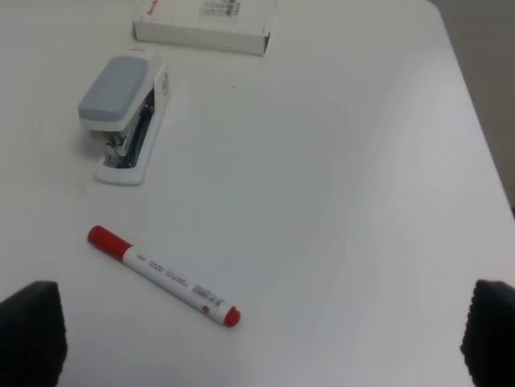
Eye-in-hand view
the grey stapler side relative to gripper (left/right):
left
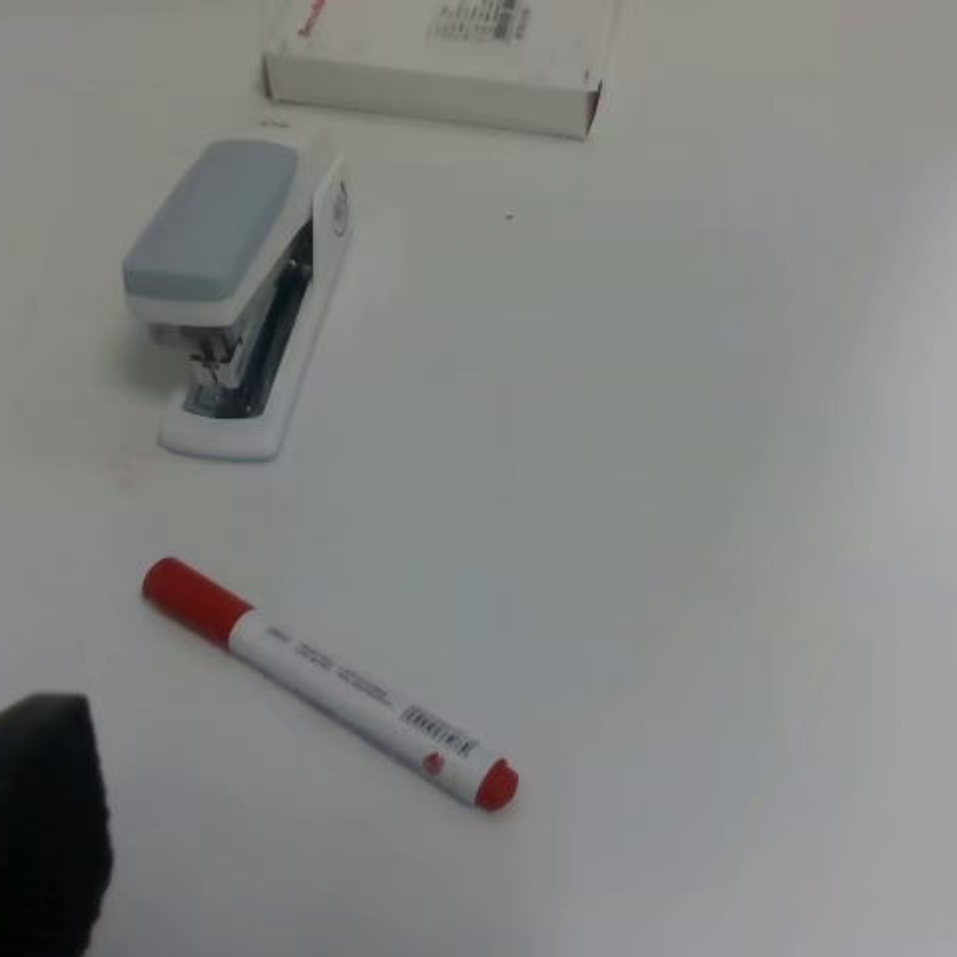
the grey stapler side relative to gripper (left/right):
left
